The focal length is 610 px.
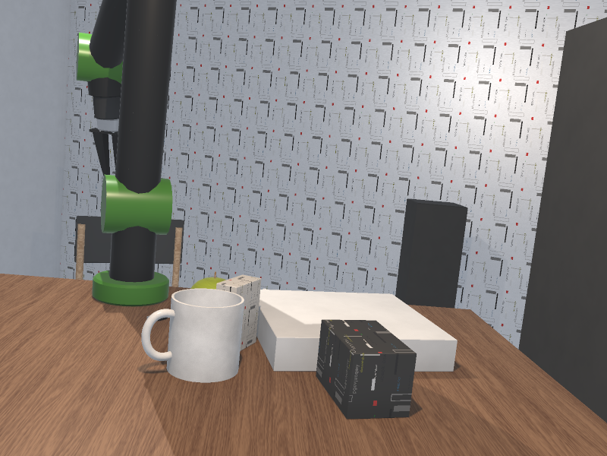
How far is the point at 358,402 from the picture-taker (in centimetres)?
66.4

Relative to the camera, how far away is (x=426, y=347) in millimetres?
826

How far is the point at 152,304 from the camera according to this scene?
1019 mm

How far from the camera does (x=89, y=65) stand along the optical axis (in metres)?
1.232

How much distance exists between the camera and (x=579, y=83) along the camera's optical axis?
3.527 ft

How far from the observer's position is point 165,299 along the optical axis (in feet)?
3.433

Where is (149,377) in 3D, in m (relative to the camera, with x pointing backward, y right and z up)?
(-0.726, -0.181, -0.176)

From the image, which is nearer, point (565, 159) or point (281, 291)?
point (281, 291)

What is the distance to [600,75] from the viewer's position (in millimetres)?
1008

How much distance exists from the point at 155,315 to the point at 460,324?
57.9 cm

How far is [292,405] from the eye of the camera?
687mm

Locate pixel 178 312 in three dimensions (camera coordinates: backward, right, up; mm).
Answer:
(-724, -147, -100)

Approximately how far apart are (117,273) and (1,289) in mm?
197

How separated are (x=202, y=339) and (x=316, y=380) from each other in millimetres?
155

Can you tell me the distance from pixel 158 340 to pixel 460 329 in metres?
0.509

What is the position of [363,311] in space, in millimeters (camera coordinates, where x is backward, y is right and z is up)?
(-931, 90, -127)

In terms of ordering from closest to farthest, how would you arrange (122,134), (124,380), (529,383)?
(124,380), (529,383), (122,134)

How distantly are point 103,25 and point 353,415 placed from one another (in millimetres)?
853

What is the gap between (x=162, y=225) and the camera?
3.337ft

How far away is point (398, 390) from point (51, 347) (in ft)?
1.453

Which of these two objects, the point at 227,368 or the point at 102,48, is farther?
the point at 102,48

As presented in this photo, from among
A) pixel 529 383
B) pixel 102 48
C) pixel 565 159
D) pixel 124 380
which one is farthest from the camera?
pixel 102 48
